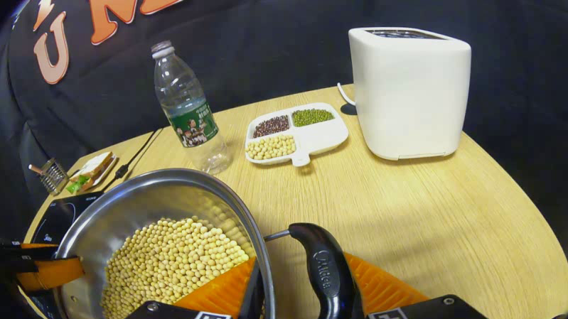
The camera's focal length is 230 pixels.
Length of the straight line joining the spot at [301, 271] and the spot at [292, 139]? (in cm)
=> The distance separating the spot at [301, 271] and the spot at [292, 139] is roughly 20.3 cm.
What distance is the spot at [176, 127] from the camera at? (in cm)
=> Looking through the camera, the spot at [176, 127] is about 26.6 cm away.
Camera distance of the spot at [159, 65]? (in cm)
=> The range from the camera to the spot at [159, 65] is 22.5 cm.
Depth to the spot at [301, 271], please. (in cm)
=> The distance from the camera to the spot at [301, 271] is 16.9 cm.
